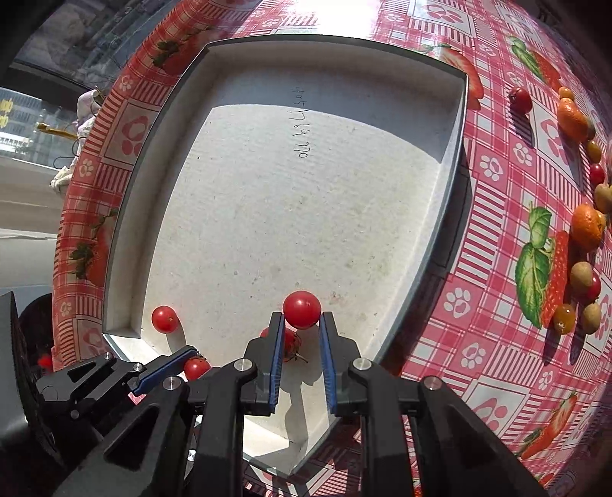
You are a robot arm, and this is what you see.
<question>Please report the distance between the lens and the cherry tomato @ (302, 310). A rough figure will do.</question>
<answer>Approx. 5 inches</answer>
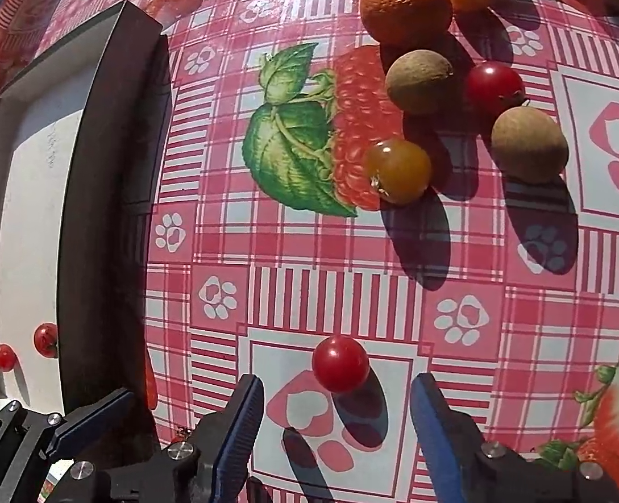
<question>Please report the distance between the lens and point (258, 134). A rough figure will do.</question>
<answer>Approx. 6 inches</answer>
